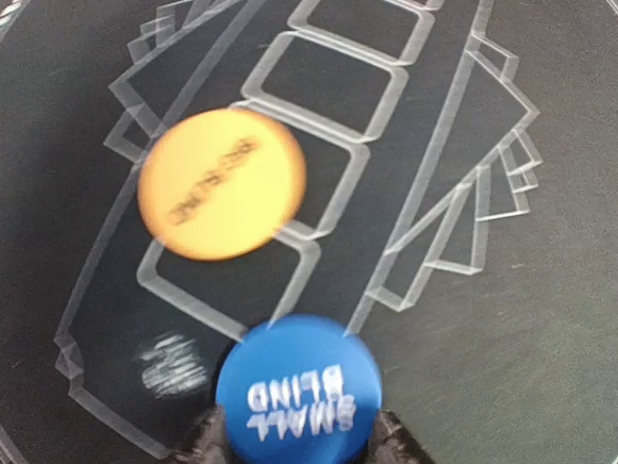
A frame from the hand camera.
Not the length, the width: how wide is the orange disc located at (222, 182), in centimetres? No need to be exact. 6 centimetres
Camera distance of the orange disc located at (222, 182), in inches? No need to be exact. 4 inches
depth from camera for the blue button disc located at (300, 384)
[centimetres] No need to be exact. 9 centimetres
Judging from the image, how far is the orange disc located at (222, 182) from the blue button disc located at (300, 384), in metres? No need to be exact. 0.06 metres
